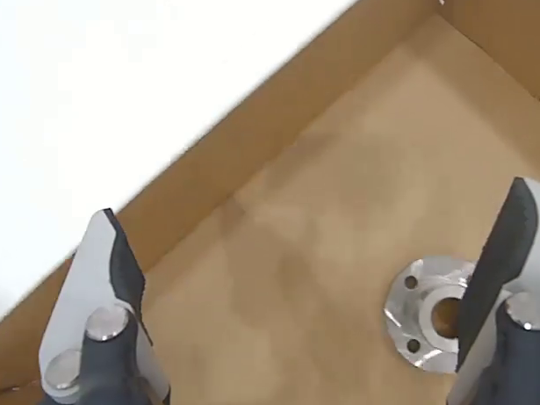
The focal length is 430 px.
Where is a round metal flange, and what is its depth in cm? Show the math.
Location: (422, 295)
Opposite edges: (415, 365), (434, 257)
Span in the image = √((434 - 415)² + (365 - 257)²) = 110 px
True span ≈ 4.9 cm
Depth = focal length × true span / span in the image = 430 × 4.9 / 110 = 19.2 cm
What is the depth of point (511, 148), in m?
0.209
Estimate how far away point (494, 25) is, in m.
0.201
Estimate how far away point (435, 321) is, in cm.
19.5
